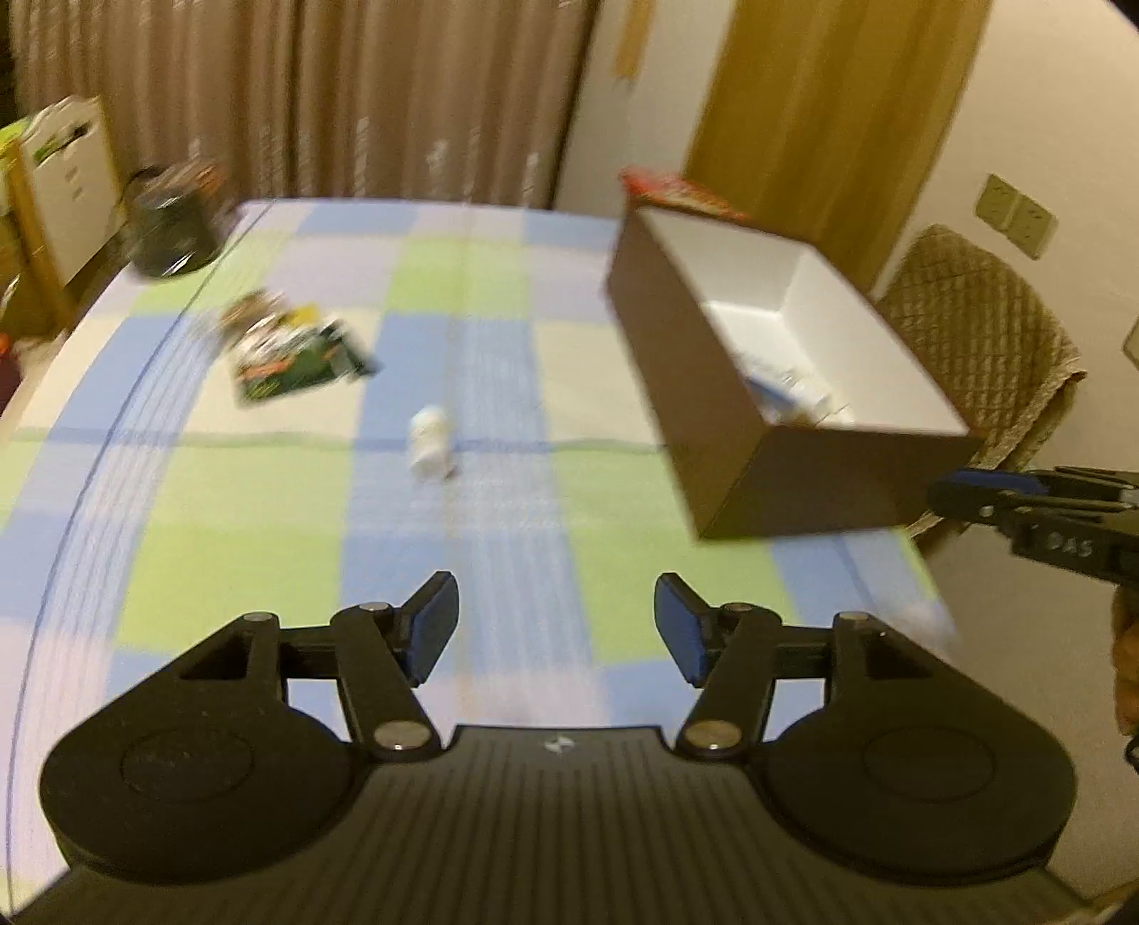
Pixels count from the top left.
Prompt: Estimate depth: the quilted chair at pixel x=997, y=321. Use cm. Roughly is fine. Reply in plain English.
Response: Looking through the camera, the quilted chair at pixel x=997, y=321 is about 59cm away.

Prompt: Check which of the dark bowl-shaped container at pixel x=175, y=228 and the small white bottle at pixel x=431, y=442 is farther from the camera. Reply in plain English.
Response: In terms of distance to the camera, between the dark bowl-shaped container at pixel x=175, y=228 and the small white bottle at pixel x=431, y=442 the larger belongs to the dark bowl-shaped container.

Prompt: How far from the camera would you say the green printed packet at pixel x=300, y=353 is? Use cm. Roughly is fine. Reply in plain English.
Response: From the viewpoint of this photo, the green printed packet at pixel x=300, y=353 is 37cm away.

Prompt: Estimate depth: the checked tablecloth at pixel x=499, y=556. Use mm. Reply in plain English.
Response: In camera coordinates, the checked tablecloth at pixel x=499, y=556 has a depth of 315mm.

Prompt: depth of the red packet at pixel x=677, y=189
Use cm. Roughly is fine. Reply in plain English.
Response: The z-distance from the camera to the red packet at pixel x=677, y=189 is 61cm.

